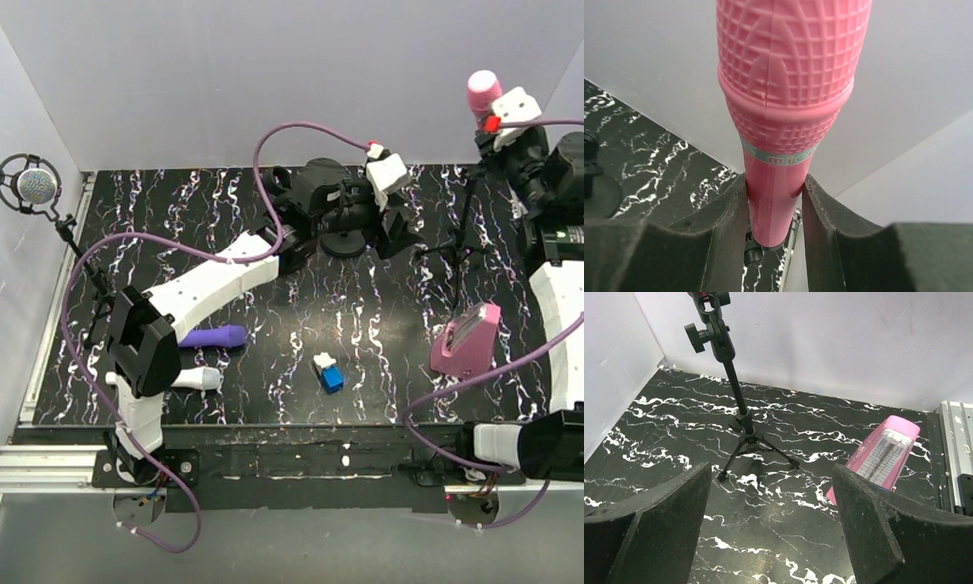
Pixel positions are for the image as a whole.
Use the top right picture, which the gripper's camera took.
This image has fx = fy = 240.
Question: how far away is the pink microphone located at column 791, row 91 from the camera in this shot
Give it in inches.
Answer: Estimated at 2.6 in.

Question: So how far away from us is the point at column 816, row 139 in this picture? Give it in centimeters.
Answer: Close to 8.6 cm.

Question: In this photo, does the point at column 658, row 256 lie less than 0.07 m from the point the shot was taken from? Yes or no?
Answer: yes

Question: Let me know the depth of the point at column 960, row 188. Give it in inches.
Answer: Its depth is about 14.6 in.

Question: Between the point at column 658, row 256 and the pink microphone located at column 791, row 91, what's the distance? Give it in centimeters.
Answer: That's roughly 4.8 cm.

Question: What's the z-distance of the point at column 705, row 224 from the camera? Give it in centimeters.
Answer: Approximately 7.4 cm.

